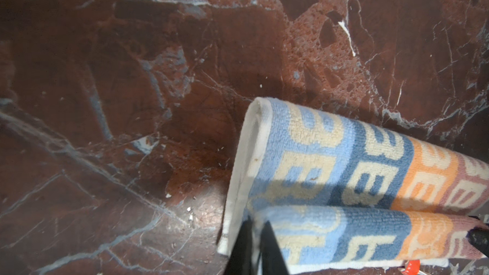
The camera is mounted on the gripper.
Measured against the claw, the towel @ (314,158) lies right.
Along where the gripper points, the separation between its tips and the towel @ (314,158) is 1 in.
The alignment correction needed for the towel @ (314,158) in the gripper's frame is 1 in right and 1 in up.
